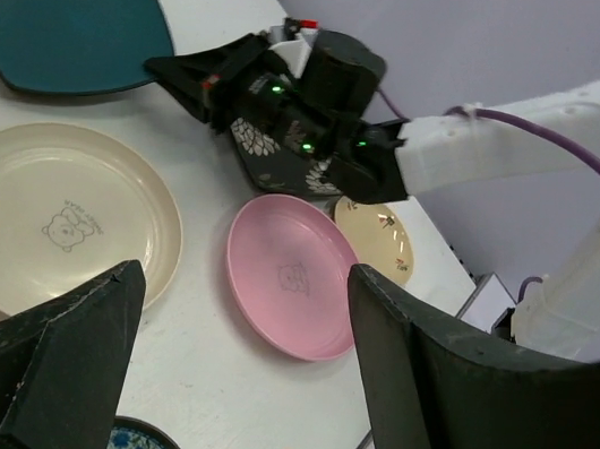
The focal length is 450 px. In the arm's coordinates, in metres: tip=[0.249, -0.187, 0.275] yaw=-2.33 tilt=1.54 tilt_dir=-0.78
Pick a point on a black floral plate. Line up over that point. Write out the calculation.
Black floral plate: at (274, 170)
Going straight down, the gripper lands at: (56, 421)
Offset right in the image ≈ 0.180 m
Offset up in the image ≈ 0.326 m
Image right, in the arm's axes = (cos(yaw), sin(yaw)) = (cos(-2.33), sin(-2.33)) = (-0.688, -0.725)
Image up, in the arm's axes = (-sin(yaw), cos(yaw)) = (0.725, -0.688)
Move = offset right * image right + offset up * image up = 0.180 * (-0.688, -0.725) + 0.326 * (0.725, -0.688) = (0.113, -0.355) m
Target = tip + move = (0.249, -0.187) + (0.113, -0.355) = (0.362, -0.542) m
Distance to move = sqrt(0.113^2 + (-0.355)^2) = 0.373 m
Lined up to begin with (within 0.02 m)? 0.373 >= 0.02, so no
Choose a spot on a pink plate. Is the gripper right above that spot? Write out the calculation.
Pink plate: at (292, 258)
Going straight down, the gripper lands at: (56, 421)
Offset right in the image ≈ 0.216 m
Offset up in the image ≈ 0.212 m
Image right, in the arm's axes = (cos(yaw), sin(yaw)) = (cos(-2.33), sin(-2.33)) = (-0.688, -0.725)
Image up, in the arm's axes = (-sin(yaw), cos(yaw)) = (0.725, -0.688)
Move = offset right * image right + offset up * image up = 0.216 * (-0.688, -0.725) + 0.212 * (0.725, -0.688) = (0.005, -0.302) m
Target = tip + move = (0.249, -0.187) + (0.005, -0.302) = (0.254, -0.489) m
Distance to move = sqrt(0.005^2 + (-0.302)^2) = 0.302 m
Lined up (within 0.02 m)? 0.302 >= 0.02, so no
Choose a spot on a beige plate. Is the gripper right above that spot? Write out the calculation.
Beige plate: at (45, 206)
Going straight down, the gripper lands at: (56, 421)
Offset right in the image ≈ -0.058 m
Offset up in the image ≈ 0.170 m
Image right, in the arm's axes = (cos(yaw), sin(yaw)) = (cos(-2.33), sin(-2.33)) = (-0.688, -0.725)
Image up, in the arm's axes = (-sin(yaw), cos(yaw)) = (0.725, -0.688)
Move = offset right * image right + offset up * image up = -0.058 * (-0.688, -0.725) + 0.170 * (0.725, -0.688) = (0.163, -0.075) m
Target = tip + move = (0.249, -0.187) + (0.163, -0.075) = (0.412, -0.262) m
Distance to move = sqrt(0.163^2 + (-0.075)^2) = 0.179 m
Lined up (within 0.02 m)? 0.179 >= 0.02, so no
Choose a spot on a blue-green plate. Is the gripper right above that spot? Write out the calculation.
Blue-green plate: at (70, 20)
Going straight down, the gripper lands at: (56, 421)
Offset right in the image ≈ -0.100 m, ignoring height (the point only appears right of the landing spot because of the viewpoint)
Offset up in the image ≈ 0.364 m
Image right, in the arm's axes = (cos(yaw), sin(yaw)) = (cos(-2.33), sin(-2.33)) = (-0.688, -0.725)
Image up, in the arm's axes = (-sin(yaw), cos(yaw)) = (0.725, -0.688)
Move = offset right * image right + offset up * image up = -0.100 * (-0.688, -0.725) + 0.364 * (0.725, -0.688) = (0.333, -0.178) m
Target = tip + move = (0.249, -0.187) + (0.333, -0.178) = (0.582, -0.365) m
Distance to move = sqrt(0.333^2 + (-0.178)^2) = 0.378 m
Lined up (within 0.02 m)? 0.378 >= 0.02, so no
